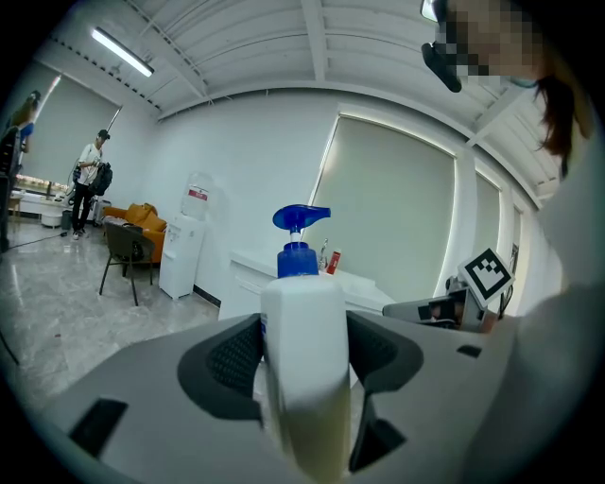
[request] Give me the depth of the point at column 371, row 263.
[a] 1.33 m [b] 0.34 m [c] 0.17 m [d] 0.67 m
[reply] [a]
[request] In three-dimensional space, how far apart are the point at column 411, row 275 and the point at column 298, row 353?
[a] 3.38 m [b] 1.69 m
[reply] [b]
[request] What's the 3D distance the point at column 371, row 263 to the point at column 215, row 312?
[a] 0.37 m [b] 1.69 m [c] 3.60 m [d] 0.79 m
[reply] [b]
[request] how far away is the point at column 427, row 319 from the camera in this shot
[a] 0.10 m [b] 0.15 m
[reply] [b]
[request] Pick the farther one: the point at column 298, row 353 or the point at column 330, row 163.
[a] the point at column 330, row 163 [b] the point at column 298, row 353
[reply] [a]
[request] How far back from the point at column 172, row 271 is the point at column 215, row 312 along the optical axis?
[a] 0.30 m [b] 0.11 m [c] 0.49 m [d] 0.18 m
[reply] [d]
